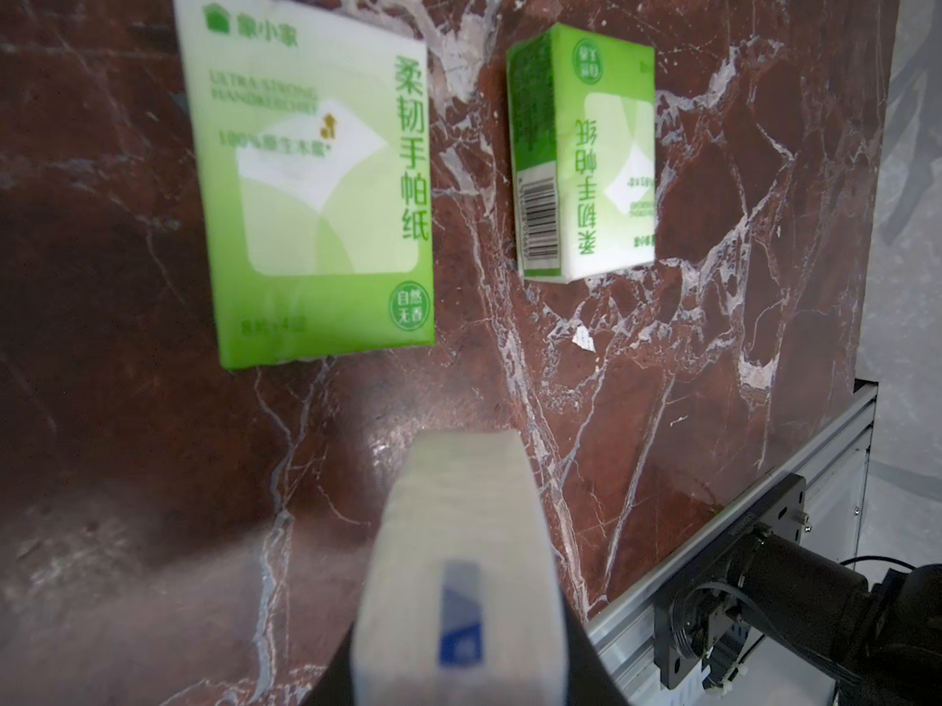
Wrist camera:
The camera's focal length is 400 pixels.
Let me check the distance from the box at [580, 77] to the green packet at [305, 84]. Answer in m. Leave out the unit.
0.086

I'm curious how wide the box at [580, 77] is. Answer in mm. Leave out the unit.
53

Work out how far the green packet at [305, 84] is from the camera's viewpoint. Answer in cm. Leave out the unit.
8.5

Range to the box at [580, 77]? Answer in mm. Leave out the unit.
125

